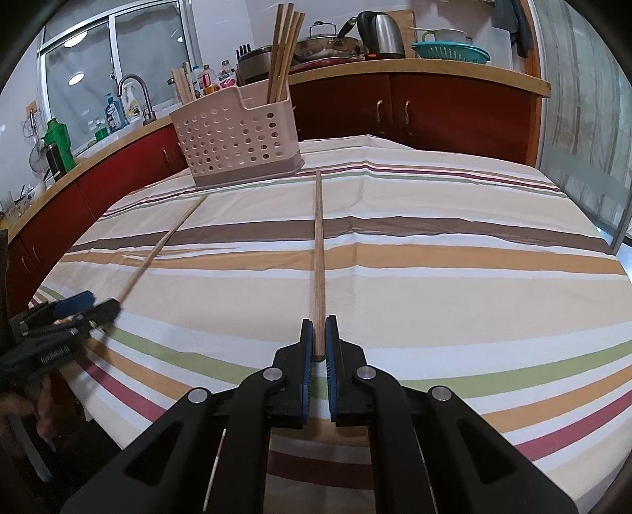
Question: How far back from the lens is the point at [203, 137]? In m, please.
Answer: 0.291 metres.

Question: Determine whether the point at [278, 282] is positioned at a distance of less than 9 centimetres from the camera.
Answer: No.

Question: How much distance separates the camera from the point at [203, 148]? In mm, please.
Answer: 305 millimetres.

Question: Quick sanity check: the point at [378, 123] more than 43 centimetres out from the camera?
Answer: Yes.

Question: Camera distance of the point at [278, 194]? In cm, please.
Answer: 27.4 centimetres.

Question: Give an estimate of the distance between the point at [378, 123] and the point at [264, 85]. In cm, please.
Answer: 41.9 centimetres.

